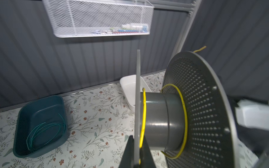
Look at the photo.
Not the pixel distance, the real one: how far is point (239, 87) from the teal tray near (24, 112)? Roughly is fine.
The Euclidean distance from point (239, 87) to the teal tray near (24, 112) measures 42 in.
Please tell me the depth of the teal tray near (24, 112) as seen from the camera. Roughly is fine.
The camera sees the teal tray near (24, 112) at a depth of 18 in.
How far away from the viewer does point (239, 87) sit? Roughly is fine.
From where the picture was taken, point (239, 87) is about 21 in away.
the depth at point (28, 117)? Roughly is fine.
The camera depth at point (28, 117) is 19 in.
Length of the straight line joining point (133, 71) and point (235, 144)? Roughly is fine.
The distance from point (133, 71) to point (235, 144) is 29 in.
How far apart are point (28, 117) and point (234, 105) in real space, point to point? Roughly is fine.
A straight line from point (28, 117) to point (234, 105) would be 32 in long.
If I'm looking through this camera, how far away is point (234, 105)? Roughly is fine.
The picture puts point (234, 105) at a depth of 11 in.
